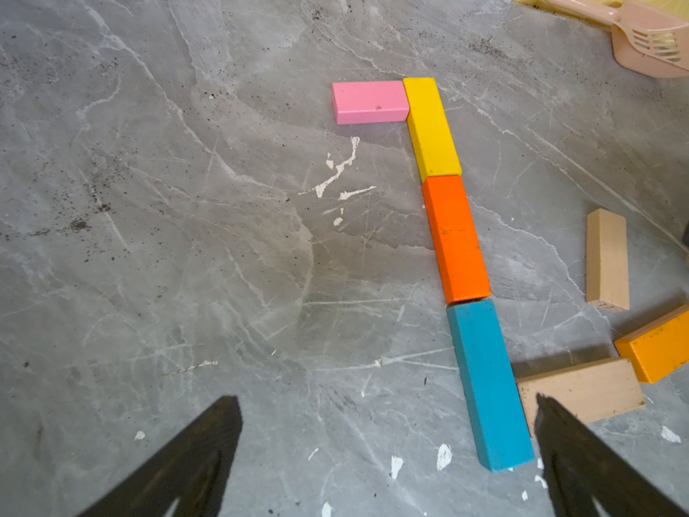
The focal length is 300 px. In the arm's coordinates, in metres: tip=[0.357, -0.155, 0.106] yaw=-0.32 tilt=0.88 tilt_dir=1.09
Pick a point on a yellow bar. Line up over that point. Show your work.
Yellow bar: pixel (431, 125)
Where the gripper would land: (350, 396)
Error right in the image ≈ 0.058 m
Error up in the image ≈ 0.188 m
Image right, in the arm's axes = (cos(yaw), sin(yaw)) = (cos(-0.32), sin(-0.32)) = (0.949, -0.315)
Image up, in the arm's axes = (-sin(yaw), cos(yaw)) = (0.315, 0.949)
Move = error right × image right + error up × image up = 0.058 × (0.949, -0.315) + 0.188 × (0.315, 0.949) = (0.114, 0.160) m
Goal = tip + move = (0.357, -0.155) + (0.114, 0.160) = (0.471, 0.005) m
Length of the move = √(0.114² + 0.160²) = 0.196 m
Already lined up (within 0.02 m)? 0.196 ≥ 0.02, so no
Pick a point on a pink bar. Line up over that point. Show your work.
Pink bar: pixel (370, 101)
Where the gripper would land: (350, 396)
Error right in the image ≈ 0.006 m
Error up in the image ≈ 0.201 m
Image right, in the arm's axes = (cos(yaw), sin(yaw)) = (cos(-0.32), sin(-0.32)) = (0.949, -0.315)
Image up, in the arm's axes = (-sin(yaw), cos(yaw)) = (0.315, 0.949)
Move = error right × image right + error up × image up = 0.006 × (0.949, -0.315) + 0.201 × (0.315, 0.949) = (0.069, 0.189) m
Goal = tip + move = (0.357, -0.155) + (0.069, 0.189) = (0.426, 0.034) m
Length of the move = √(0.069² + 0.189²) = 0.201 m
Already lined up (within 0.02 m)? 0.201 ≥ 0.02, so no
